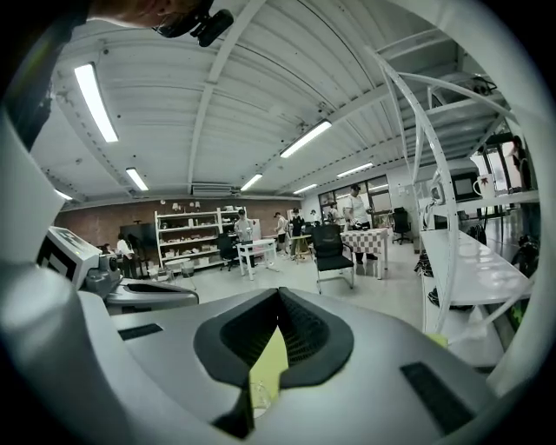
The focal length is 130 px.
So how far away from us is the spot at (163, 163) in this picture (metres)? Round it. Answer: 2.23 metres
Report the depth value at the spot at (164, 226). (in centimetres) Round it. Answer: 304 centimetres
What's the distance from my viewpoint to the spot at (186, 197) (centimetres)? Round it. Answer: 380 centimetres
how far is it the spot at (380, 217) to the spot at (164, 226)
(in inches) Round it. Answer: 273 inches
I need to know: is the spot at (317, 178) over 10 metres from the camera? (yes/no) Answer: No
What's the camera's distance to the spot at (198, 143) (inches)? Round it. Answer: 81 inches
